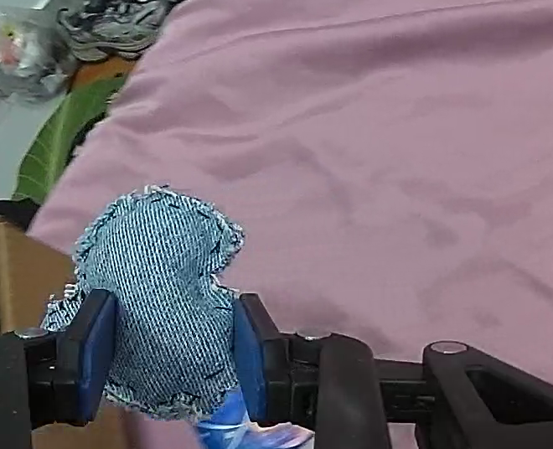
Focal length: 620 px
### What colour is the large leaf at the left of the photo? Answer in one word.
Green

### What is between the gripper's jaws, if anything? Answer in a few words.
A blue denim piece with frayed edges

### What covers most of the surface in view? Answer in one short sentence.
A slightly wrinkled pink cloth covers most of the surface.

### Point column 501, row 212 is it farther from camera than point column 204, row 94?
No

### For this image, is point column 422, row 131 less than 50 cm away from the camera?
Yes

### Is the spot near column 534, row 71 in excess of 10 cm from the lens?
Yes

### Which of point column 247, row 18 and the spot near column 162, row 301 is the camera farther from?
point column 247, row 18

